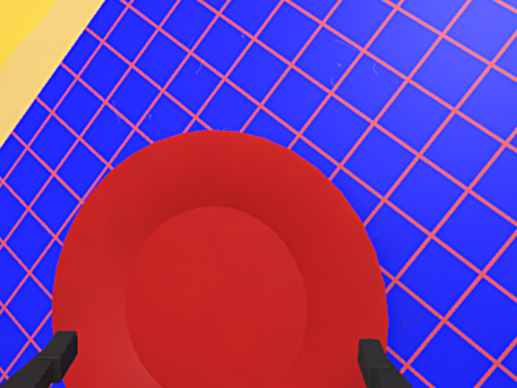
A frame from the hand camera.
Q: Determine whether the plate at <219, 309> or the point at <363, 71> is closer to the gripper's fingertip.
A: The nearer one: the plate at <219, 309>.
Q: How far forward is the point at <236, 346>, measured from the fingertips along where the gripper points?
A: 7 cm forward.
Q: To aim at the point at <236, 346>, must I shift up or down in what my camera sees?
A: Down, toward the point at <236, 346>.
